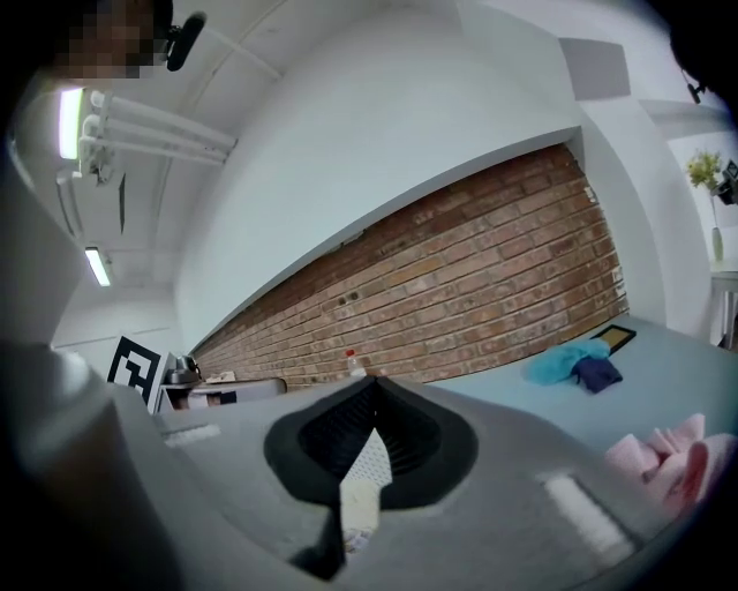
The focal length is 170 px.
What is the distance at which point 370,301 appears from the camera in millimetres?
725

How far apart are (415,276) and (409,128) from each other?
528 millimetres

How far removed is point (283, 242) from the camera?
73.5cm

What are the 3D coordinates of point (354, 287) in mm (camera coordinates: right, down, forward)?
(-80, -10, 752)

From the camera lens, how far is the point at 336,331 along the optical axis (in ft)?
2.67

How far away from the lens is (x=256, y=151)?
82.6cm

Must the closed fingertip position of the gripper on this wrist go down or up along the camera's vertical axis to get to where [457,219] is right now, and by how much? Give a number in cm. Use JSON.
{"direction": "up", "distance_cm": 30.1}

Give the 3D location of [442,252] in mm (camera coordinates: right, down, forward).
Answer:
(247, -135, 592)

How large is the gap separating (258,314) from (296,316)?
421mm

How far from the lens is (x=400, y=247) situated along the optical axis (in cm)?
65.3

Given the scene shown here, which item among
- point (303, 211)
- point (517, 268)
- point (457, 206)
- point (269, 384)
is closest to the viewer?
point (269, 384)

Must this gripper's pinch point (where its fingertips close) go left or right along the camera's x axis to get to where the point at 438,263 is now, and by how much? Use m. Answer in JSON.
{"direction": "right", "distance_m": 0.243}

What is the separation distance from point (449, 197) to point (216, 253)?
164.3 centimetres

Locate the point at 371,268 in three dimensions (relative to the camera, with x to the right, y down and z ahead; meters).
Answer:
(-0.004, -0.090, 0.711)

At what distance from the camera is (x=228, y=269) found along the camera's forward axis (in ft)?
3.32

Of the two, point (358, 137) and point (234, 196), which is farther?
point (234, 196)

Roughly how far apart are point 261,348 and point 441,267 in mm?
1309

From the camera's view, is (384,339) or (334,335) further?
(334,335)

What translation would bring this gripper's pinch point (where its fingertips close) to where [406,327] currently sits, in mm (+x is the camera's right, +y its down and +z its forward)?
(138, 92, 563)

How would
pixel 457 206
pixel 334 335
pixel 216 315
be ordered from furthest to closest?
pixel 216 315, pixel 334 335, pixel 457 206

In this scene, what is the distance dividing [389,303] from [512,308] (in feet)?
1.49

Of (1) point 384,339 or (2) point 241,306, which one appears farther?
(2) point 241,306

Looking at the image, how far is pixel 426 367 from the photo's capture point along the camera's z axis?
25.49 inches

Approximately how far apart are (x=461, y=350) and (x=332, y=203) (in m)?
0.73

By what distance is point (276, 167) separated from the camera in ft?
2.42

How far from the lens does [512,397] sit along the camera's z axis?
1.183 feet

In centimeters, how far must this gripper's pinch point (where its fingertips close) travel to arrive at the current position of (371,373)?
72.4
